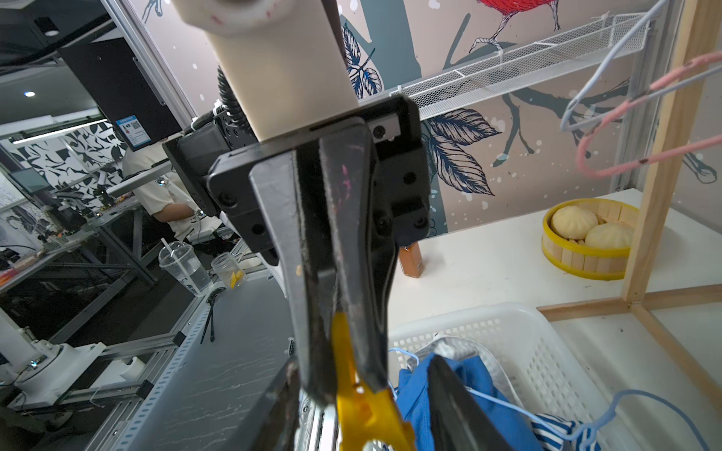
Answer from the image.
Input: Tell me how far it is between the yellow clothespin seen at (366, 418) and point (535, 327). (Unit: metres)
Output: It's about 0.372m.
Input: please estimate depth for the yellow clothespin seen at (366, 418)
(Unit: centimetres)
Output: That's 7.4cm.
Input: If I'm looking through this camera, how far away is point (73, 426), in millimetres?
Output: Looks like 621mm.
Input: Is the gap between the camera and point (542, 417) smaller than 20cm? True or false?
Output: False
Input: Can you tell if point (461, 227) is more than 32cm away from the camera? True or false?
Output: True
